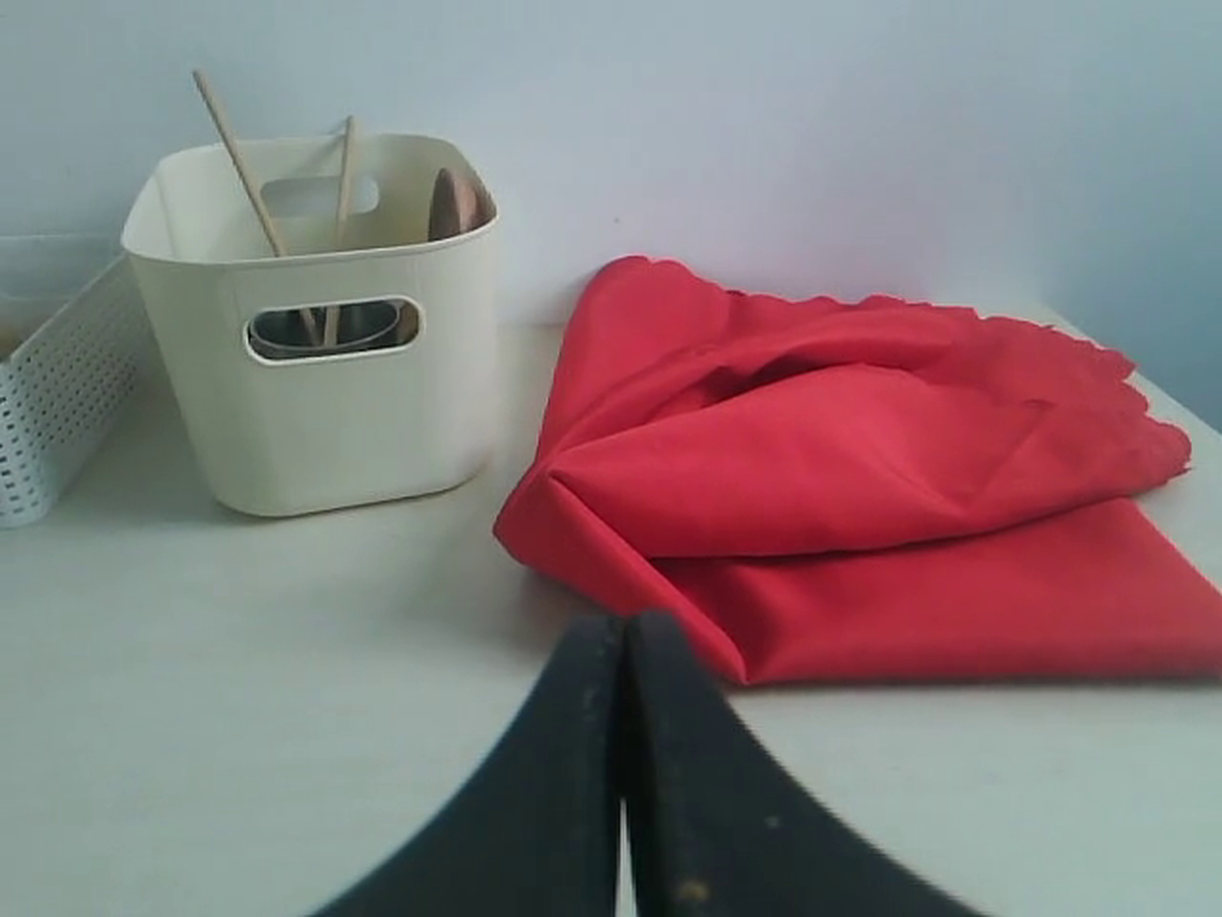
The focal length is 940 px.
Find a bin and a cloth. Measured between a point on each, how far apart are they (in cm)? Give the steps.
Bin: at (365, 409), depth ≈ 46.7 cm
Cloth: at (860, 480), depth ≈ 44.0 cm
Gap in the image plane ≈ 24.0 cm
Depth gap = 46.7 - 44.0 = 2.7 cm
Straight-line distance = sqrt(gap in the image plane^2 + depth gap^2) = sqrt(24.0^2 + 2.7^2) = 24.2 cm
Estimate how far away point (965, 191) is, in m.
0.696
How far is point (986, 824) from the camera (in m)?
0.335
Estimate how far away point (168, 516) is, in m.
0.497
